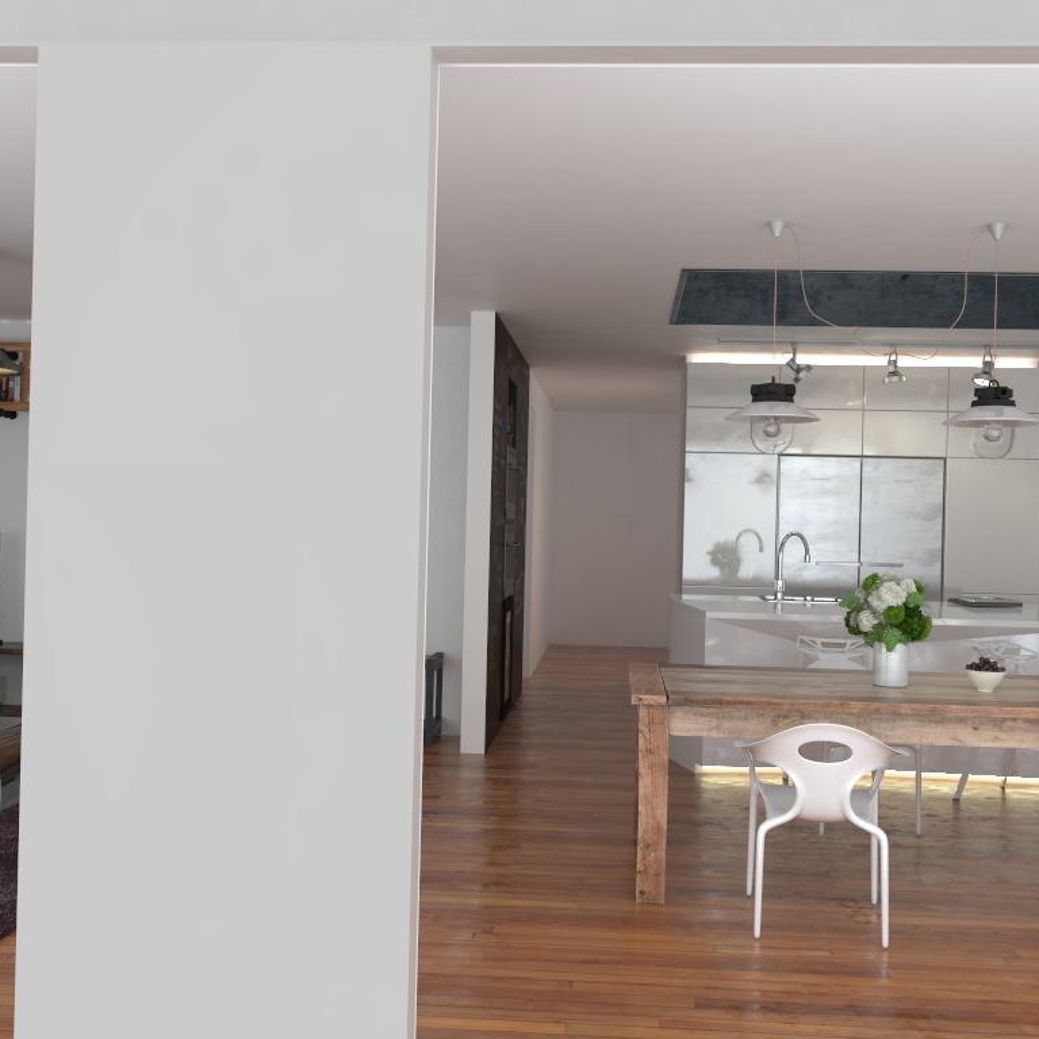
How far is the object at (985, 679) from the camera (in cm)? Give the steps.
Edges: (965, 672), (1005, 673)
Physical size ≈ 14.8 cm
Apparent size = √((1005 − 965)² + (673 − 672)²) = 40 px
Focal length ≈ 1200 px
Depth = focal length × physical size ÷ apparent size = 1200 × 14.8 ÷ 40 = 444.0 cm
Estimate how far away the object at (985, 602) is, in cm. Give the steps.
Edges: (948, 601), (1022, 602)
Physical size ≈ 42.7 cm
Apparent size = √((1022 − 948)² + (602 − 601)²) = 74 px
Depth = focal length × physical size ÷ apparent size = 1200 × 42.7 ÷ 74 = 692.4 cm
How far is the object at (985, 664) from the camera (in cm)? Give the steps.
Edges: (965, 665), (1005, 667)
Physical size ≈ 15.0 cm
Apparent size = √((1005 − 965)² + (667 − 665)²) = 40 px
Depth = focal length × physical size ÷ apparent size = 1200 × 15.0 ÷ 40 = 450.0 cm
